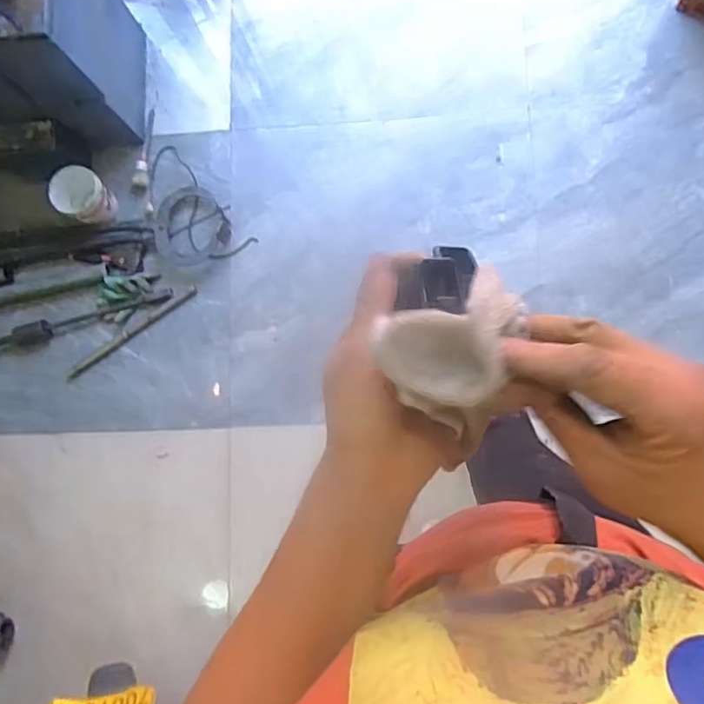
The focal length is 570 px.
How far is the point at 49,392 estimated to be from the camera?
147.8 cm

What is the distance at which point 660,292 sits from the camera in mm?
1363

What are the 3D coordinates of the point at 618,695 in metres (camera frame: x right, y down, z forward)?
(0.102, 0.131, 0.210)

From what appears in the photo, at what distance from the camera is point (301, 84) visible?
1.467 m

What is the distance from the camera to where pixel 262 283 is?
1.475 m

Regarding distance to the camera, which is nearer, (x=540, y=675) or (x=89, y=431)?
(x=540, y=675)

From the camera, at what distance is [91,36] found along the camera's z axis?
1265 millimetres

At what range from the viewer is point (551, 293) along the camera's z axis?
139.9cm

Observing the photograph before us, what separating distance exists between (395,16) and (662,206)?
0.849 metres

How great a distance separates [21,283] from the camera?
1512 mm

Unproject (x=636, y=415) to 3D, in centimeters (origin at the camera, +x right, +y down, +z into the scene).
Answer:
(12.0, 2.7, 23.2)

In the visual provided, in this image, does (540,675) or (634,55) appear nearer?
(540,675)

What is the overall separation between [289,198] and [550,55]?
765 millimetres

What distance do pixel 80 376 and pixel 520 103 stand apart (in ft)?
4.333

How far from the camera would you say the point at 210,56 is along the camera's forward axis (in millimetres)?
1784

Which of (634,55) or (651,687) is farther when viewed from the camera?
(634,55)

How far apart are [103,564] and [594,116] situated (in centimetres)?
165.8

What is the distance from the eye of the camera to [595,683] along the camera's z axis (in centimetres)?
21.6

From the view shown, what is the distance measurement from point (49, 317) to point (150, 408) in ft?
1.143

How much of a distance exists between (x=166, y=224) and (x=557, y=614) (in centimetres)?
142.3

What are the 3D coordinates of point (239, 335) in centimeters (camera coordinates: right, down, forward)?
(-28.4, -4.4, 147.1)
